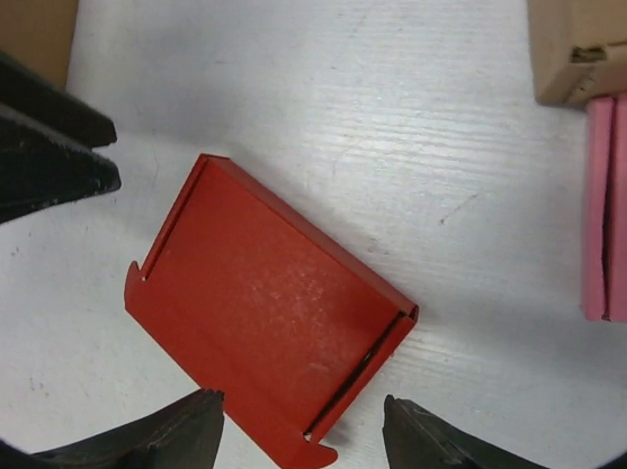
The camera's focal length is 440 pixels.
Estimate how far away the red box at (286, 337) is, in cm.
21.6
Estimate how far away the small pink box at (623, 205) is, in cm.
14.7
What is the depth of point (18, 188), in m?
0.158
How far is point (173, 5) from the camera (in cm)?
23.9
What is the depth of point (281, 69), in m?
0.217
